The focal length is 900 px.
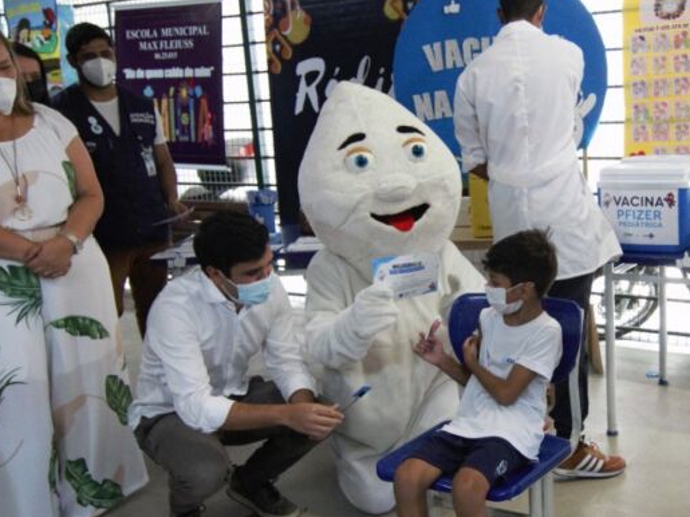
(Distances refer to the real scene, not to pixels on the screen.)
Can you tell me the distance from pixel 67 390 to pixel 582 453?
5.50ft

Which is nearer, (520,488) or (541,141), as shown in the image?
(520,488)

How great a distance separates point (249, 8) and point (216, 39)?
29 centimetres

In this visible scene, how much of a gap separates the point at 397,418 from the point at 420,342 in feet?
1.75

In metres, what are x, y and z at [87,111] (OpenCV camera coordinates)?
(-0.95, -0.54, 3.44)

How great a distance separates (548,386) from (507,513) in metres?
0.34

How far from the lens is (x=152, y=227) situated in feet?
11.7

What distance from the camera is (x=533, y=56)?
2765 millimetres

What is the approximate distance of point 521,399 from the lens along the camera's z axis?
2174mm

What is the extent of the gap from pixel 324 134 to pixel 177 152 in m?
3.02

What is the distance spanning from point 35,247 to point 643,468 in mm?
2075

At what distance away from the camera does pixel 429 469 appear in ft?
6.90

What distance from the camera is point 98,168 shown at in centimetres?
346

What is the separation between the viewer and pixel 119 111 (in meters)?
3.53

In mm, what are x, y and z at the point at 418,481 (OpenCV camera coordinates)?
(173, 523, 2083)

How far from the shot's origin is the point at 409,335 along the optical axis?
2.73 m

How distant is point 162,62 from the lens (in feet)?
18.3

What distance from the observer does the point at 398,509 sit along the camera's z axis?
2112 mm

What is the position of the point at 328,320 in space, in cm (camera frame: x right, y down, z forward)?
(-5, 19, 269)

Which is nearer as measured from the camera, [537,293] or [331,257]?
[537,293]
